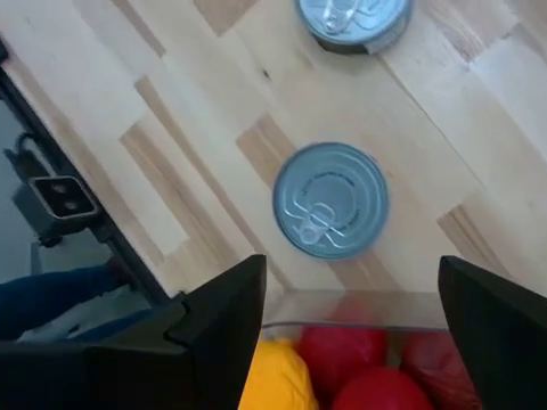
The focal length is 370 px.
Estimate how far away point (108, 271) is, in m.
1.201
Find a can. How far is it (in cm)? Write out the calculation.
Position in the image: (354, 26)
Edge pixels: (308, 27), (405, 27)
Apparent size = 405 - 308 = 97 px
True size ~ 7.0 cm
Depth = focal length * true size / apparent size = 370 * 7.0 / 97 = 26.7 cm
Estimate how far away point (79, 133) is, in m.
0.344
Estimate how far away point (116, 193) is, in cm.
34.1
